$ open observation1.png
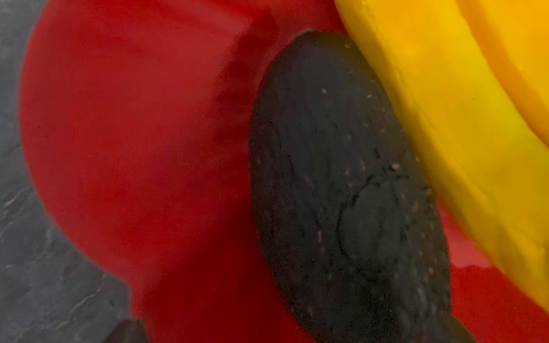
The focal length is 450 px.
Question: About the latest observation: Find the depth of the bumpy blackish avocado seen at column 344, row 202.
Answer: 11.8 centimetres.

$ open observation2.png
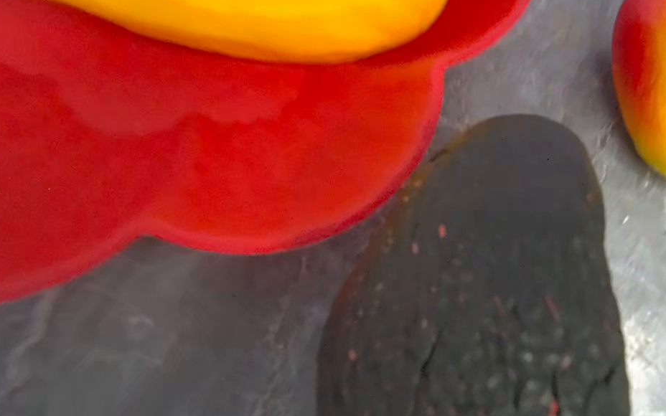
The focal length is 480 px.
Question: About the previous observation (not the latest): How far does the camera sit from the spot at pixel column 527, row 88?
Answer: 13.5 centimetres.

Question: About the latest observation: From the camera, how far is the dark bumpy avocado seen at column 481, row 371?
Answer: 6.2 centimetres.

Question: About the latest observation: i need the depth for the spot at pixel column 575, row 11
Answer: 20.1 centimetres.

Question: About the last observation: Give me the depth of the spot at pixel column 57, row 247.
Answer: 13.5 centimetres.

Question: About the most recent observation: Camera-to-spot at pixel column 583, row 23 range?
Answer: 20.0 centimetres.

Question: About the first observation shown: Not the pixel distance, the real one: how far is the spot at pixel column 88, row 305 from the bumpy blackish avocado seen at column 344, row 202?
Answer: 10.9 centimetres.

